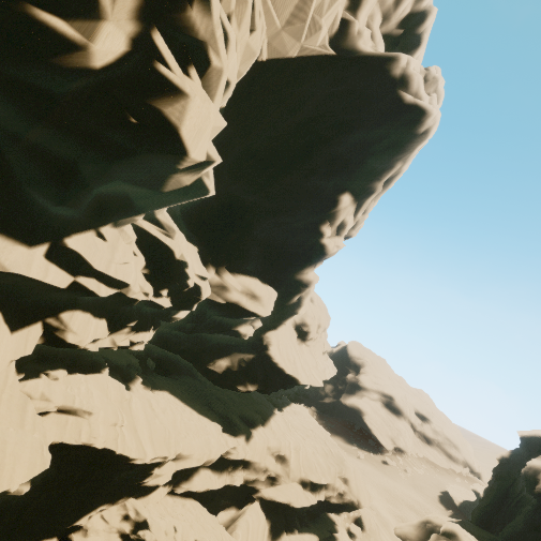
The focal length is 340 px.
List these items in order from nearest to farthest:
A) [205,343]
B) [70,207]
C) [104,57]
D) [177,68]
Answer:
[104,57] → [177,68] → [70,207] → [205,343]

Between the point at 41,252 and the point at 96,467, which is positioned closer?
the point at 41,252

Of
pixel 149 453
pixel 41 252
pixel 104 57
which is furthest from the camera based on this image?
pixel 149 453

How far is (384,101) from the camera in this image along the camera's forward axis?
73.0ft

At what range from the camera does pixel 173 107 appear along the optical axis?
7.23 metres

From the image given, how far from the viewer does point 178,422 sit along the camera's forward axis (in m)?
23.8

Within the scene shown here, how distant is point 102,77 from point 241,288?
1845cm

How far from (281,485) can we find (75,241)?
2821 centimetres

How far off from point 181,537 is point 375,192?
27.8 meters

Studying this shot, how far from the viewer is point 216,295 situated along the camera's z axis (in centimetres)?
2369

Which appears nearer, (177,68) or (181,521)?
(177,68)

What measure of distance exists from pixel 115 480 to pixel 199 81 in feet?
62.5

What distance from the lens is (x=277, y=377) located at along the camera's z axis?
102 feet

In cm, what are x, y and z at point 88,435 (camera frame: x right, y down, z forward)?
(-728, 660, 1478)

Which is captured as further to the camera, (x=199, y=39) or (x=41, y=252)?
(x=41, y=252)

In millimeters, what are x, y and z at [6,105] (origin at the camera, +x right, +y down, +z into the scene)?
(-5204, -3301, 7024)

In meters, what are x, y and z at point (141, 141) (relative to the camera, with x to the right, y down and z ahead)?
(-2.75, -2.80, 7.48)

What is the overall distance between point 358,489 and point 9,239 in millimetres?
39044

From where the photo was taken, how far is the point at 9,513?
1515cm

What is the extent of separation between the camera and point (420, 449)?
75.8 m

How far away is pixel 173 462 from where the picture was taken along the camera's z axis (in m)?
21.4

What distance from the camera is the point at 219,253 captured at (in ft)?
79.3

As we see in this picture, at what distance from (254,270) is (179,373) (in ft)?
49.8
